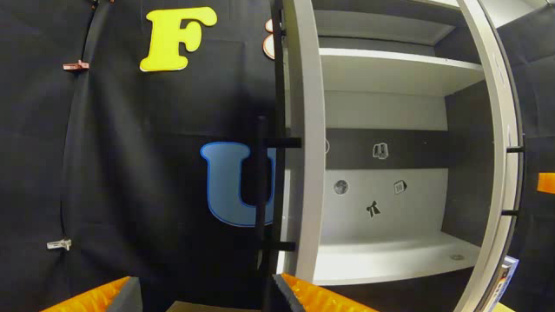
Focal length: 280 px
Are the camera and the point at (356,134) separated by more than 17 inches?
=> yes
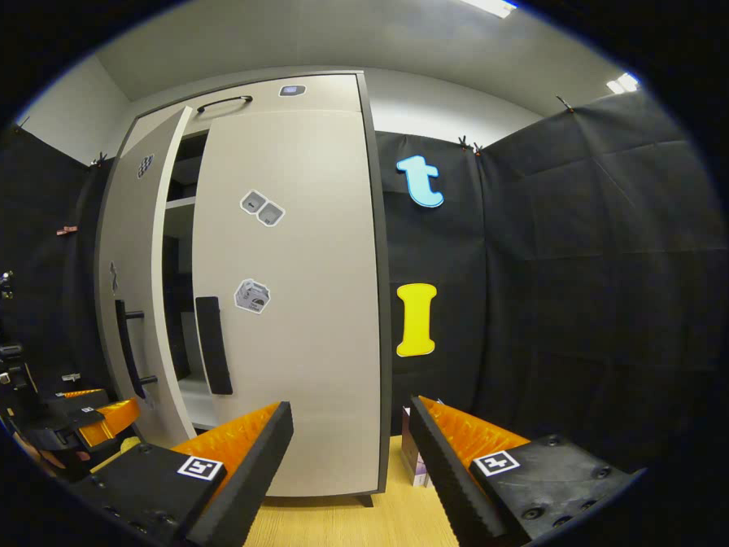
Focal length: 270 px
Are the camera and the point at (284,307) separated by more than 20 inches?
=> no
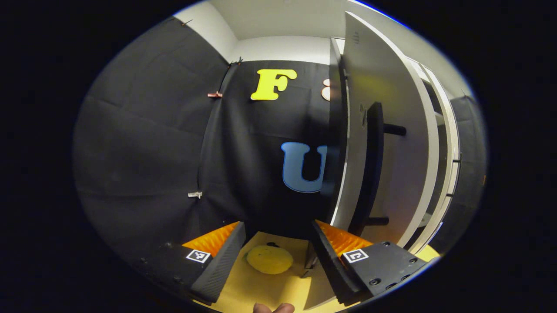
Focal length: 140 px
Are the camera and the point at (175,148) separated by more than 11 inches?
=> yes
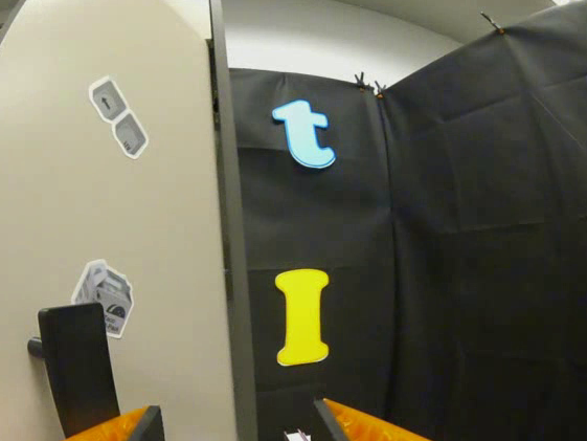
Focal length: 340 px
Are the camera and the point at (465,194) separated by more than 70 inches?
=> no
